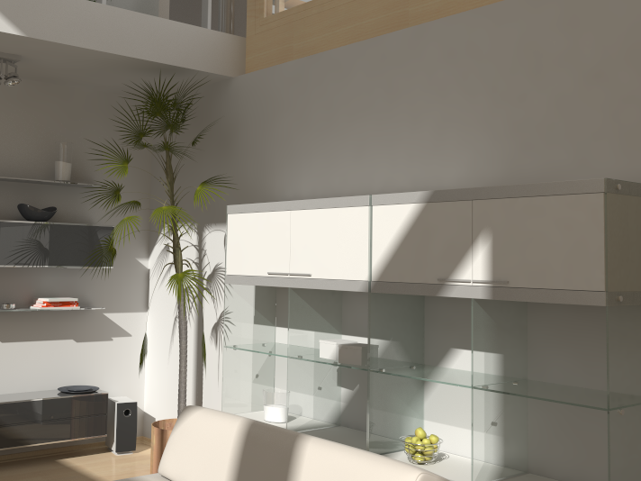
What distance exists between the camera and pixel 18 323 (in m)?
5.58

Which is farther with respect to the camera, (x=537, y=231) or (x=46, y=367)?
(x=46, y=367)

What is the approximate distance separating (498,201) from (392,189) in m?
1.05

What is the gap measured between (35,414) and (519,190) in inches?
145

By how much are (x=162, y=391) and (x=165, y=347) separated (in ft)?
1.09

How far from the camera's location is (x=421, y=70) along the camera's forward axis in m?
4.24

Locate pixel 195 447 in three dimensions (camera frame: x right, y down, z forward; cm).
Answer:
(-46, 77, 299)

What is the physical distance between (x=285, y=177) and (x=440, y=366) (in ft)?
5.32

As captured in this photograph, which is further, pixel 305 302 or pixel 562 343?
pixel 305 302

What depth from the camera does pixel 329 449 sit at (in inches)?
101

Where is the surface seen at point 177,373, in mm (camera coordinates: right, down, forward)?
(-1056, 981, 5909)

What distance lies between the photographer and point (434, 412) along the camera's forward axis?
4.12 metres

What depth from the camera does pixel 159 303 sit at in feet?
20.1

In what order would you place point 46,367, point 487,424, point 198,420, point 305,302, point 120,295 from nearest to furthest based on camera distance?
1. point 198,420
2. point 487,424
3. point 305,302
4. point 46,367
5. point 120,295

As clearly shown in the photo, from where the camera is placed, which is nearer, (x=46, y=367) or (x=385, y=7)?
(x=385, y=7)

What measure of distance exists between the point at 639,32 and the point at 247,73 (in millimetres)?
2881

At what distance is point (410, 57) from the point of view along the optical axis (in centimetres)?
430

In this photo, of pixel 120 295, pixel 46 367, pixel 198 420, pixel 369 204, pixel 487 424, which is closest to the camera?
pixel 198 420

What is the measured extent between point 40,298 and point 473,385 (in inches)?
132

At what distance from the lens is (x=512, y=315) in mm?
3654

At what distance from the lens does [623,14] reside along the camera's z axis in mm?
3417

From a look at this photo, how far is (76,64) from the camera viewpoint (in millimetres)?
5158

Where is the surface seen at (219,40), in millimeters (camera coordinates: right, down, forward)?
(-698, -1384, 5424)
